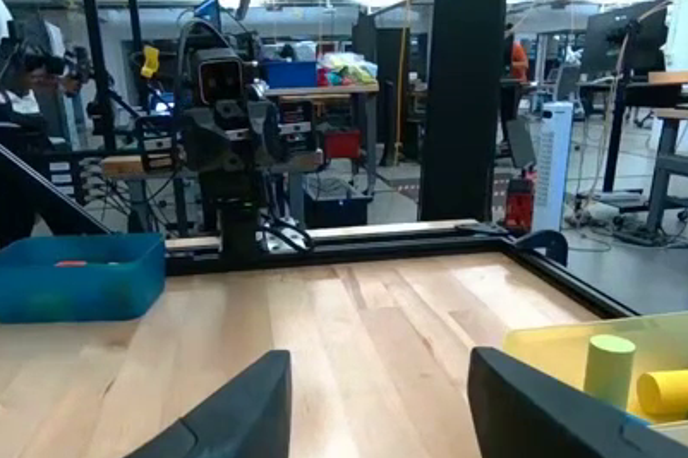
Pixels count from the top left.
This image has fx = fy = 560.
Q: how far left right up down to get on the yellow block at (x=680, y=390)
A: 0.244 m right; 0.151 m down
Q: What's the distance from my viewpoint to the yellow block at (x=680, y=390)?
A: approx. 0.398 m
